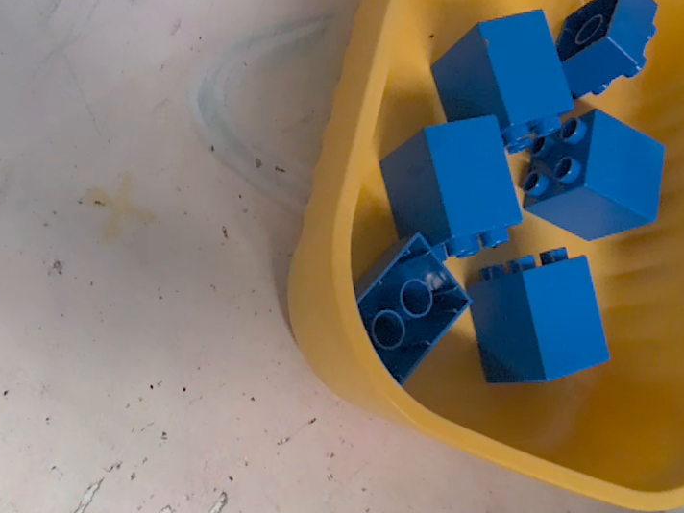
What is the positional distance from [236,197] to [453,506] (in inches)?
5.60

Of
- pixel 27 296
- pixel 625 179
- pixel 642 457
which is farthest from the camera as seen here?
pixel 625 179

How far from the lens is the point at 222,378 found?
227 mm

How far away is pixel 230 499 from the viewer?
0.219 m

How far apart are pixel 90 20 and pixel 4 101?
43mm

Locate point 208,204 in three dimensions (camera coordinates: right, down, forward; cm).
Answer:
(-5.2, -1.7, 23.8)

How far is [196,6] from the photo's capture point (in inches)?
9.89

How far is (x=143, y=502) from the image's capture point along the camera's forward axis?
20.5cm

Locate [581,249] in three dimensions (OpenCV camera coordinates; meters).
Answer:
(0.102, 0.000, 0.311)

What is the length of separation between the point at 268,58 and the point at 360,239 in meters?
0.076

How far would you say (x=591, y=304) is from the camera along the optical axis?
0.262 m

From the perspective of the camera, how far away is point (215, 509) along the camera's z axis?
0.216 meters

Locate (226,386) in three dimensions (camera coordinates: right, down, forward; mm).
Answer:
(-44, 45, 226)

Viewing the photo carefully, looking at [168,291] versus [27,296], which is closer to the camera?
[27,296]

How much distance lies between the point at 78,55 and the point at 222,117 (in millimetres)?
55

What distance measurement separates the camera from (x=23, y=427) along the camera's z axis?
192 mm

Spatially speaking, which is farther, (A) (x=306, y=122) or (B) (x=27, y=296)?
(A) (x=306, y=122)

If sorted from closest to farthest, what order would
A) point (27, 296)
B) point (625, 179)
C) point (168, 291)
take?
point (27, 296), point (168, 291), point (625, 179)

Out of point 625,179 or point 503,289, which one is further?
point 625,179

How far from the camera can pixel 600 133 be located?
0.923 feet

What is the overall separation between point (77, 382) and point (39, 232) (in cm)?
4.9

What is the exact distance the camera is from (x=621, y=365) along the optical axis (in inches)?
11.21

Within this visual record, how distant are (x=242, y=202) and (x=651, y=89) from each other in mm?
203
